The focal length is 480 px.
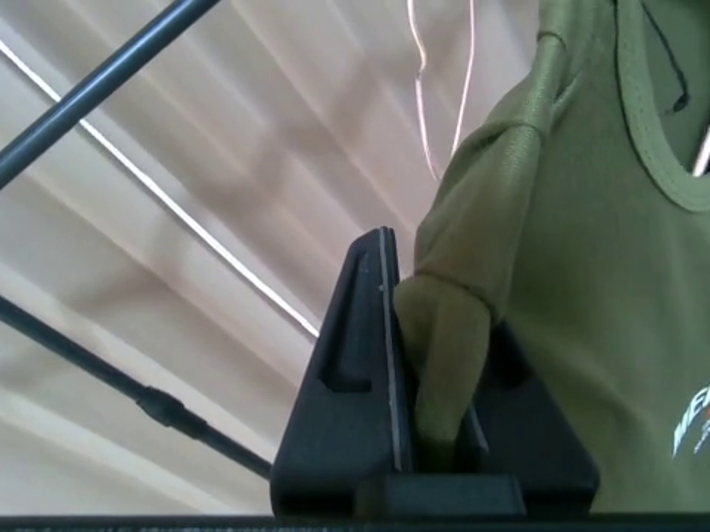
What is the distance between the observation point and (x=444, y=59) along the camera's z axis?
0.765 m

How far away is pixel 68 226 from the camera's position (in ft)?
2.312

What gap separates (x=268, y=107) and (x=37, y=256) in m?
0.394

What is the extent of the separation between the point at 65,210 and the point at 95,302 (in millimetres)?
149

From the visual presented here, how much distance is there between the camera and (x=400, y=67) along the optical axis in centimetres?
74.8

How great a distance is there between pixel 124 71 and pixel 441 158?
0.584m

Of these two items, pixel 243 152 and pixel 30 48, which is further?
pixel 243 152

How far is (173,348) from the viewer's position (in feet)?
2.758

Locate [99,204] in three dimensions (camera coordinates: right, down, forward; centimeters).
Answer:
(-36.8, -8.9, 70.6)

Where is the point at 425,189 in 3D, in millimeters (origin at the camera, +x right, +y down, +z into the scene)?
(127, -138, 871)

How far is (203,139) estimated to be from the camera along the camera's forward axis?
704mm

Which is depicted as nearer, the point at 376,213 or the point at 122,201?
the point at 122,201

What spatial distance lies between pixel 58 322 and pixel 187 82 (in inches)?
16.40

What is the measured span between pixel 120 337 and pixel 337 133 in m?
0.484

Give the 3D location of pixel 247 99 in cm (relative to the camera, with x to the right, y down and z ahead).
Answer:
(-15.3, -23.9, 69.7)

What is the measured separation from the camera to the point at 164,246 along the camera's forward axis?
0.762 m

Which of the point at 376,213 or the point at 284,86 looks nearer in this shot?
the point at 284,86

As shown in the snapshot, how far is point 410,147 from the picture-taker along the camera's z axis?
81.8cm

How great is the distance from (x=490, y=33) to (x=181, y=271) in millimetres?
630

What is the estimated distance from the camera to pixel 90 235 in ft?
2.368

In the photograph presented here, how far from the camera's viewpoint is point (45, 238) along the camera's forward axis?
69.7cm
